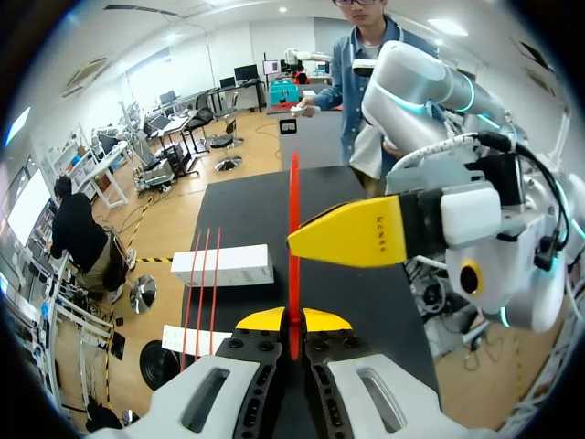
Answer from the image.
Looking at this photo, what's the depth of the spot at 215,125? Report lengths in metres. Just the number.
3.566
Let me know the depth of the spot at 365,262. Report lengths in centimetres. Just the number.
7.6
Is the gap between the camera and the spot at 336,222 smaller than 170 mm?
yep
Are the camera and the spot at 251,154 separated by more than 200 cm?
yep
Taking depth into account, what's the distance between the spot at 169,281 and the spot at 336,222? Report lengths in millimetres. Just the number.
1745
